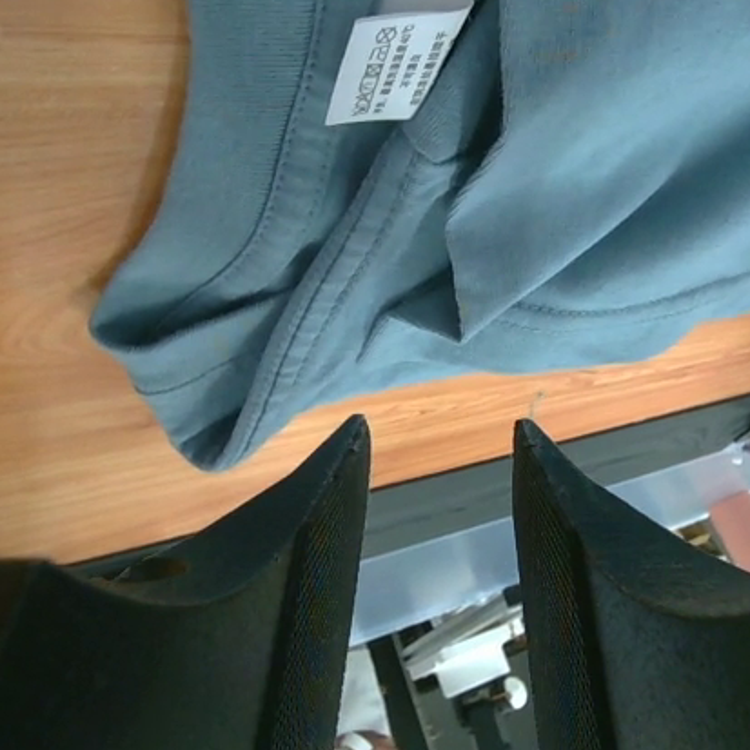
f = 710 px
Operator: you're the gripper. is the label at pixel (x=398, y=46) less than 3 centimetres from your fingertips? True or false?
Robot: false
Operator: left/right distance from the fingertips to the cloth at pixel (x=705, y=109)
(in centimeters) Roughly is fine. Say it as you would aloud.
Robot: right six centimetres
